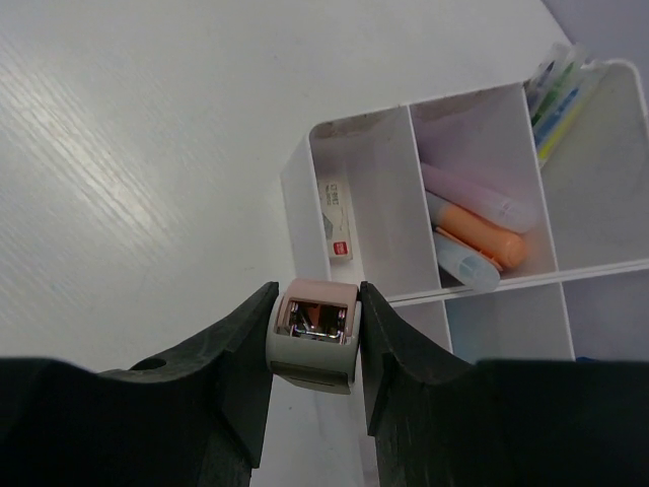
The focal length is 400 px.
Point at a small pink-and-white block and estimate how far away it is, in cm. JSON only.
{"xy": [315, 333], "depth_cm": 11.9}
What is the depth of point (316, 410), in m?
0.256
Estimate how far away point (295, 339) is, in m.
0.117
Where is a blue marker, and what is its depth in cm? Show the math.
Position in the image: (467, 269)
Edge pixels: (435, 244), (497, 286)
Span in pixels = sqrt((497 - 435)^2 + (286 - 244)^2) = 75 px
Actual span ≈ 3.4 cm
Depth = focal length * actual span / span in pixels = 400 * 3.4 / 75 = 18.1 cm
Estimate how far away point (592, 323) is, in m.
0.217
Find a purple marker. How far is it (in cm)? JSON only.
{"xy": [477, 198], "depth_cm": 20.1}
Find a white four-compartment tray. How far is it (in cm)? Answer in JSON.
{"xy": [354, 125], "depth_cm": 20.6}
